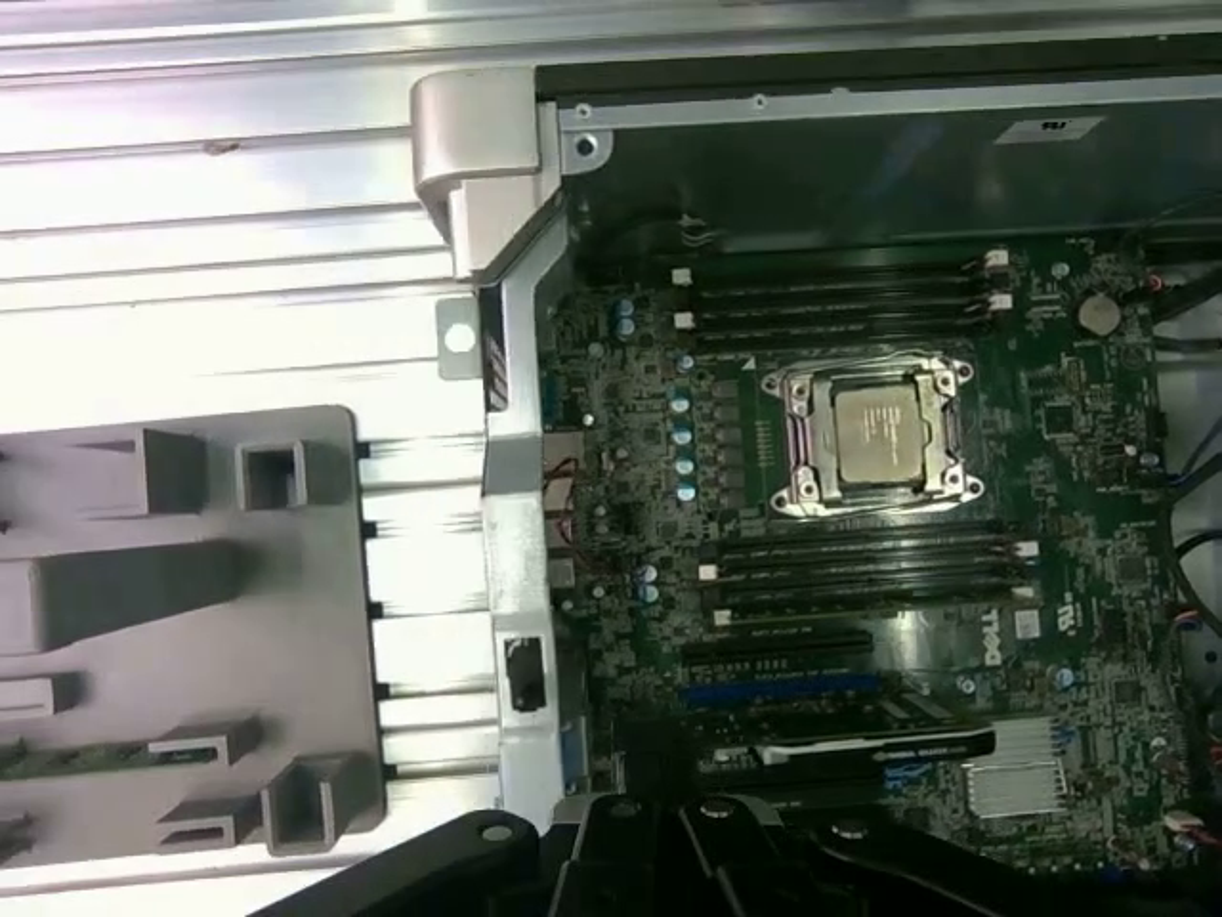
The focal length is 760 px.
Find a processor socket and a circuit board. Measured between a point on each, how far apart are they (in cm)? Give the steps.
Processor socket: at (871, 421), depth ≈ 35.3 cm
Circuit board: at (1033, 629), depth ≈ 35.8 cm
Gap in the image plane ≈ 12.7 cm
Depth gap = 35.8 - 35.3 = 0.5 cm
Straight-line distance = √(gap in the image plane² + depth gap²) = √(12.7² + 0.5²) = 12.7 cm
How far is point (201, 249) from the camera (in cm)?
37.6
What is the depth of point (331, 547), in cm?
36.6
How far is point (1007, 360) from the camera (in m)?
0.362
